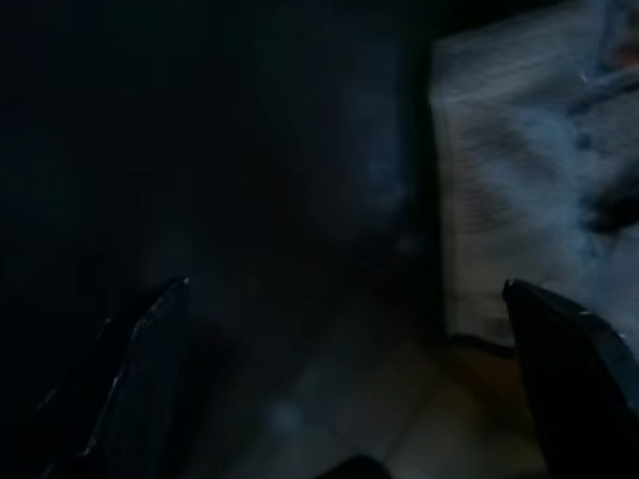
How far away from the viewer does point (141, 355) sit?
0.085m

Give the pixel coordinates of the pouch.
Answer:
(540, 169)

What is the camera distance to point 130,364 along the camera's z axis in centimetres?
8.0

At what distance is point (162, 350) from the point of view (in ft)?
0.306

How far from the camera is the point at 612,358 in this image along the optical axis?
78 mm

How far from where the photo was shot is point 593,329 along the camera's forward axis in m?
0.085

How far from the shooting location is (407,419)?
34.03 inches

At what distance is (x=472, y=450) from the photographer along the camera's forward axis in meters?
0.919
